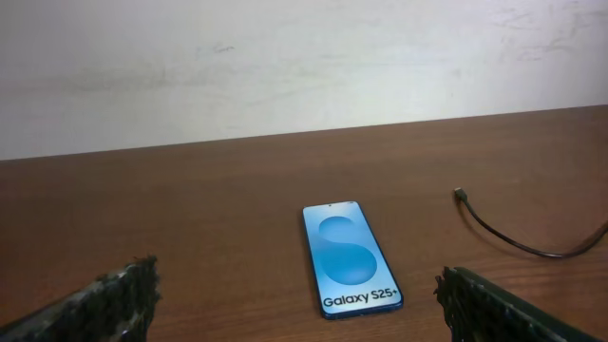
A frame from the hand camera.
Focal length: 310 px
closer one (the pale wall at (284, 57), the phone at (351, 258)):
phone
the point at (483, 91) range from camera (cm):
63.9
distance camera to the point at (186, 42) (cm):
53.2
direct distance the phone at (351, 258)–the point at (503, 295) (cm):
26.2
measured depth of the point at (351, 243) (cm):
34.6
the point at (503, 295) depth from viewpoint (cm):
7.3
greater camera distance (the point at (330, 320), the point at (139, 158)):
point at (139, 158)
the point at (348, 47) camera range (cm):
56.8
